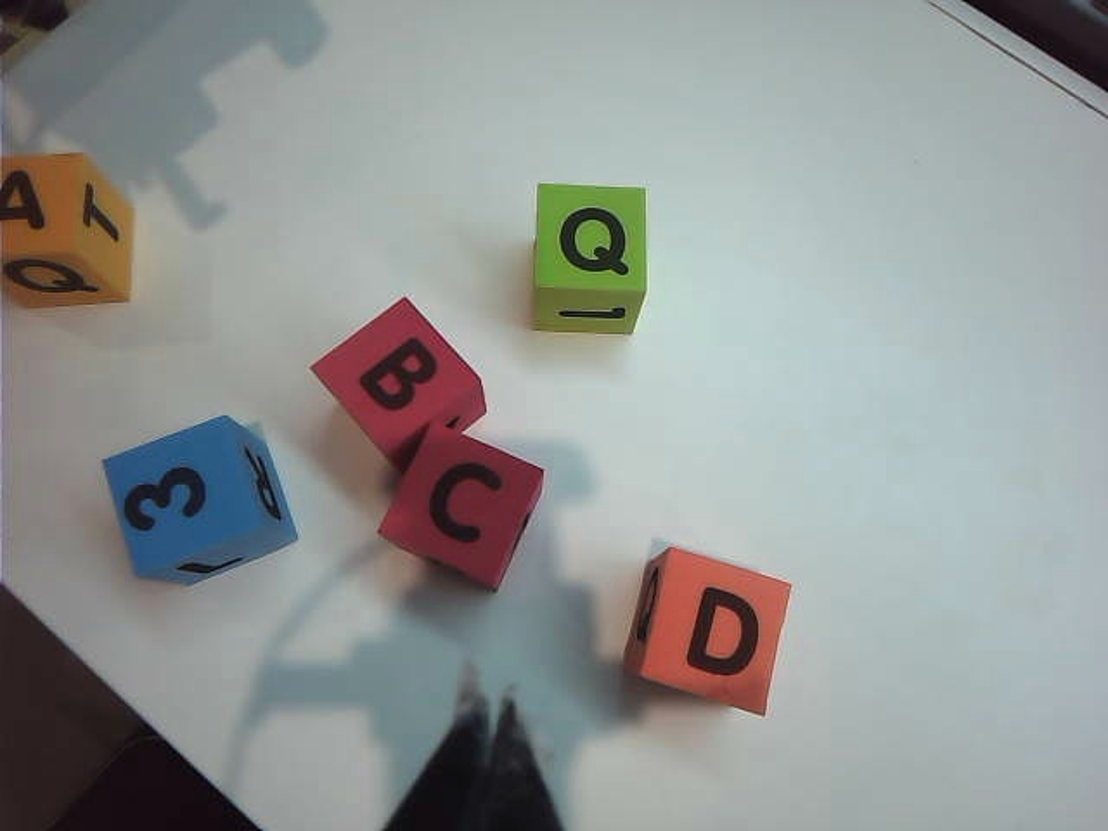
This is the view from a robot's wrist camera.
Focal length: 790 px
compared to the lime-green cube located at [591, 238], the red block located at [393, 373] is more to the left in this shot.
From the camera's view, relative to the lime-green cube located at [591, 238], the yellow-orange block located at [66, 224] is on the left.
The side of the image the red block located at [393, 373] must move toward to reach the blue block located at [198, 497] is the left.
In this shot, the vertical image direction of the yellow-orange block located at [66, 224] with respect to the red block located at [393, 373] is up.
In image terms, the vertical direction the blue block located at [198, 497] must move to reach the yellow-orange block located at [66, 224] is up.
